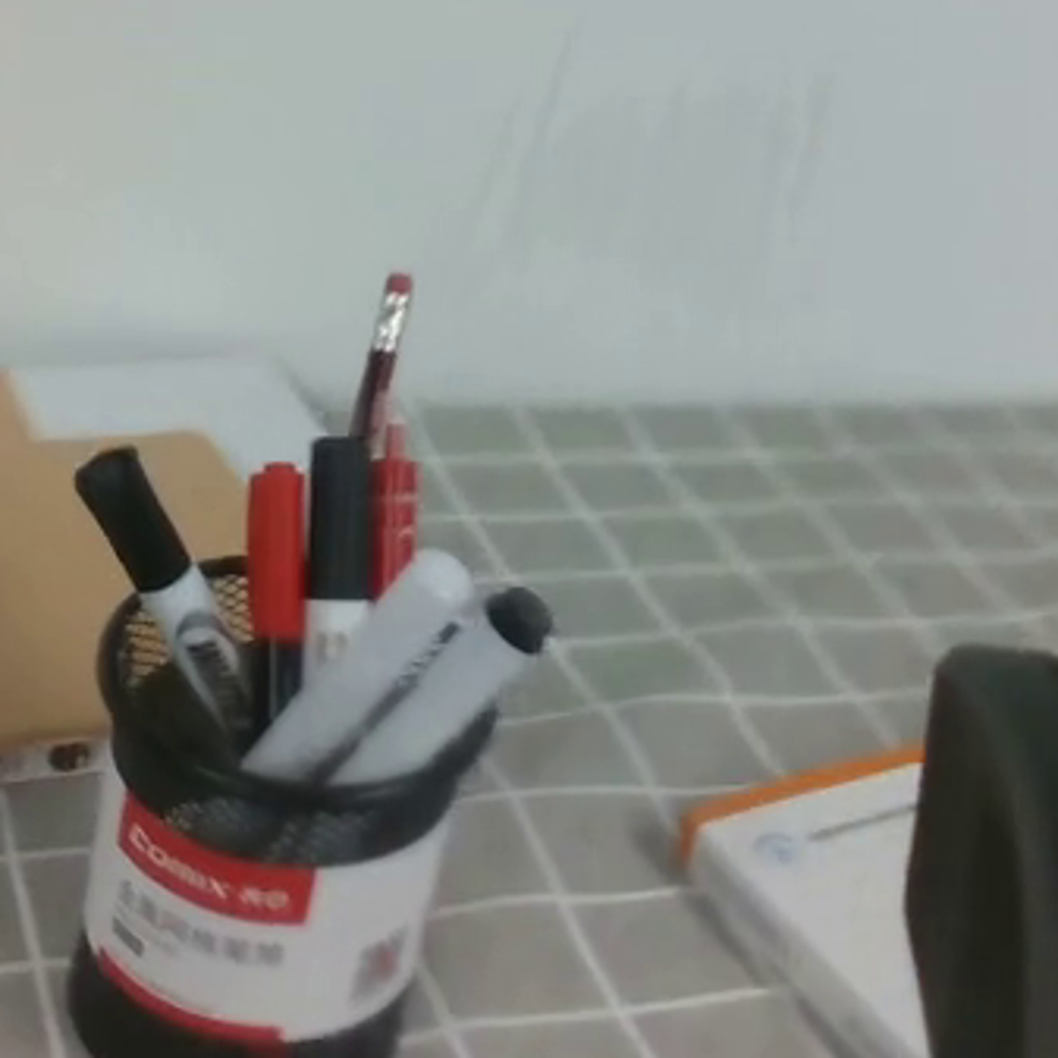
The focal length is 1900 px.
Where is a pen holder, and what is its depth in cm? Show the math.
Pixel: (259, 908)
Edges: (94, 837), (419, 935)
Size in the image = sqrt((419 - 94)^2 + (935 - 837)^2) = 339 px
Physical size ≈ 7.9 cm
Distance from the camera = focal length * physical size / size in the image = 1900 * 7.9 / 339 = 44.3 cm
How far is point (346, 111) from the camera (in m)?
0.694
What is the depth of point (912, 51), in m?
0.750
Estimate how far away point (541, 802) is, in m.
0.572
